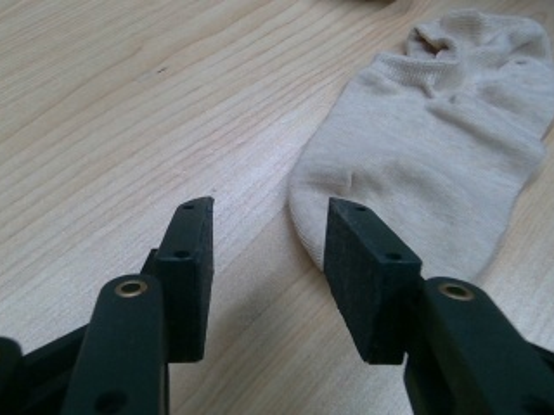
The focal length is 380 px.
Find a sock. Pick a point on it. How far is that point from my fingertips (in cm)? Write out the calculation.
Where the fingertips would meet: pixel (265, 232), depth ≈ 11.4 cm
Sock: pixel (423, 151), depth ≈ 16.4 cm
Ahead = object depth - fingertip depth = 16.4 - 11.4 = 5.0 cm
Right of the fingertips ≈ 7.3 cm
Down from the fingertips ≈ -3.2 cm
Total distance = √(ahead² + right² + down²) = √(5.0² + 7.3² + (-3.2)²) = 9.4 cm
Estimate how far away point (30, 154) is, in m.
0.16
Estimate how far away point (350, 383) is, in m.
0.12
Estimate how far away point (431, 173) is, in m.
0.16
